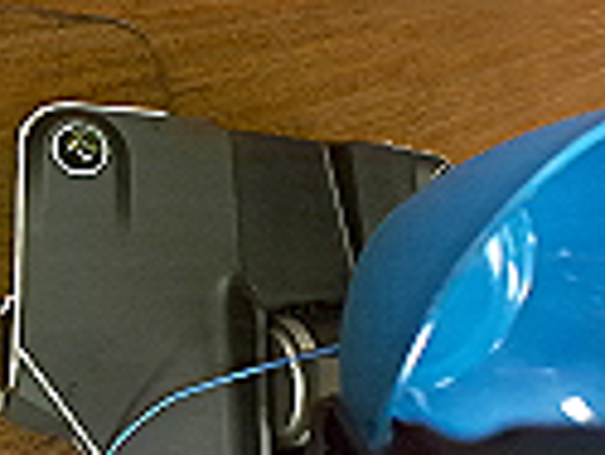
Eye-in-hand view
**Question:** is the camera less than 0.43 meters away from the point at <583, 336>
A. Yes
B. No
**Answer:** A

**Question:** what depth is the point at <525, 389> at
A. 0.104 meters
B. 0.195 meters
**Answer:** B

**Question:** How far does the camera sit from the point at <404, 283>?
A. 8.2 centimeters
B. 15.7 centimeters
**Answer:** B

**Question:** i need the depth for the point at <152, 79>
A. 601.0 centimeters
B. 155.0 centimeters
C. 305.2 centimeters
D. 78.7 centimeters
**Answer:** D

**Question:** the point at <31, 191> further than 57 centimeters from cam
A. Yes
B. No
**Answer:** B

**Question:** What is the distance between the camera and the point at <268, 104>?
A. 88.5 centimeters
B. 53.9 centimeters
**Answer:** A

